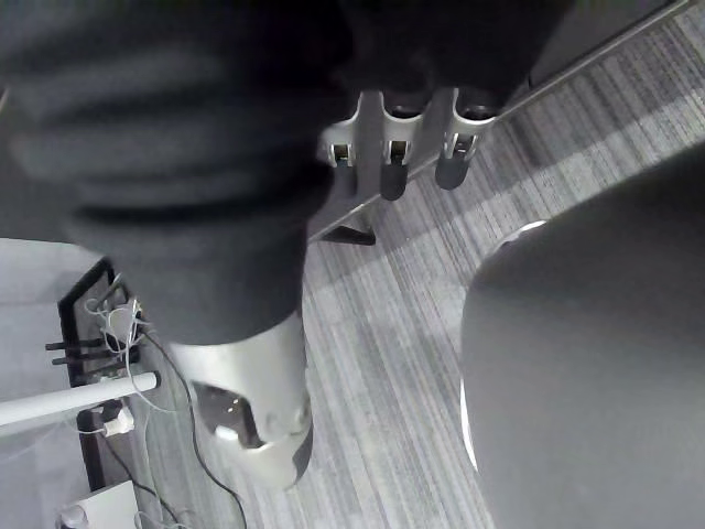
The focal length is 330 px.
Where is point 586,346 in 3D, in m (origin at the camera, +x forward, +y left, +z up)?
(0.082, -0.060, -0.017)

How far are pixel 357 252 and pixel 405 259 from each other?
0.378ft

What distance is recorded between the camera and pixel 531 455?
9.2cm

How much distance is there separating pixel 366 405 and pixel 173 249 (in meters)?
0.729

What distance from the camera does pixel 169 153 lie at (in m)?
0.040

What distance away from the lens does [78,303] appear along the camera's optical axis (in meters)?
1.252

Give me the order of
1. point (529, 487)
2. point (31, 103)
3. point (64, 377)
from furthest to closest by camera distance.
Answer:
point (64, 377), point (529, 487), point (31, 103)

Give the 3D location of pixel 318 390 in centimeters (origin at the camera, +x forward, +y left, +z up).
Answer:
(78.3, 5.8, -26.8)

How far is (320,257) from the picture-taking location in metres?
0.798

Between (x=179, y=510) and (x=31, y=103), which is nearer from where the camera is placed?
(x=31, y=103)

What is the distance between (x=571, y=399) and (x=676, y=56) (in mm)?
681

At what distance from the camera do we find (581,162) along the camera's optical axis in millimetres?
532

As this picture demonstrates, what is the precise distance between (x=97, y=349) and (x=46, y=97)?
143.4 cm

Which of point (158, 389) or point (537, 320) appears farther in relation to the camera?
point (158, 389)

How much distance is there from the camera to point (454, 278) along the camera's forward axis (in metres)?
0.635

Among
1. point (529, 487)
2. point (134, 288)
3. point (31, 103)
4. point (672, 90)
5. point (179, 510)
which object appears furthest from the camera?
point (179, 510)

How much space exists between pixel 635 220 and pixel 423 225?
59.3 cm

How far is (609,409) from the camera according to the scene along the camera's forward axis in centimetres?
7.6

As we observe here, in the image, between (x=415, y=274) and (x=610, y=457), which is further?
(x=415, y=274)

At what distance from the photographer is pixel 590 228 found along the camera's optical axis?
0.306 ft

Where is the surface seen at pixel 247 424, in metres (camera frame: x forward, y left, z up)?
(0.074, 0.022, -0.033)

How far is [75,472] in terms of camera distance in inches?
45.01
